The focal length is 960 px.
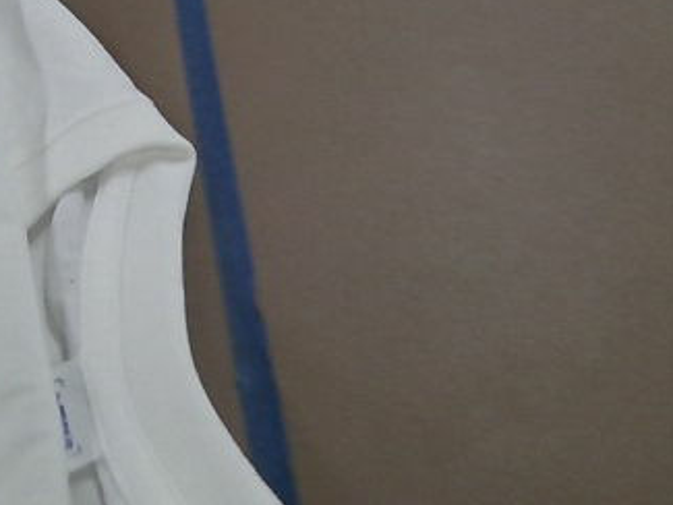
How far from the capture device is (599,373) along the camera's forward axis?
24.6 centimetres

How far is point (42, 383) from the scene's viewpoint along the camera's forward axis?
221mm

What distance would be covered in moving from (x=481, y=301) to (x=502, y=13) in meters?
0.104

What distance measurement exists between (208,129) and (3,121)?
0.197 feet

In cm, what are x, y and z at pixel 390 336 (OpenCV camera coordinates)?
(1.4, 2.2, 25.2)

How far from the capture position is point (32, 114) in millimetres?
269

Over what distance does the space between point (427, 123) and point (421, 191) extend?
0.024 m

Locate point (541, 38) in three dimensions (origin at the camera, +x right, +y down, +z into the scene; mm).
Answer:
(63, -67, 304)

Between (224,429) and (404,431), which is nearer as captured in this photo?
(224,429)

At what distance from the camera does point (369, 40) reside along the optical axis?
0.305 m

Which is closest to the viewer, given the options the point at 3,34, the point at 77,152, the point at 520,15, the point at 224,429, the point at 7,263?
the point at 224,429

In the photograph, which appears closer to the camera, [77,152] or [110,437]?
[110,437]

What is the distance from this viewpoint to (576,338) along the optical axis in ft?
0.823

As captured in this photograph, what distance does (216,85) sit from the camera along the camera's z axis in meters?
0.297

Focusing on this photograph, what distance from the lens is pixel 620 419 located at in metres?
0.239

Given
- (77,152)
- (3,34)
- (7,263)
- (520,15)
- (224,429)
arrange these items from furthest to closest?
(520,15) > (3,34) > (77,152) > (7,263) > (224,429)

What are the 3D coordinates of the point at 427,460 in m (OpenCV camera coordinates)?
(0.022, 0.050, 0.234)

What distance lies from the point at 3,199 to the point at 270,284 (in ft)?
0.247

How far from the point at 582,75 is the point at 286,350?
0.126m

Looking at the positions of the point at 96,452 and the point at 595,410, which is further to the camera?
the point at 595,410

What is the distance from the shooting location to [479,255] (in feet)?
0.866

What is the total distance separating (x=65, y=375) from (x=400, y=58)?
144 millimetres

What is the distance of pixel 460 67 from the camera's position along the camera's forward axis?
29.8 cm
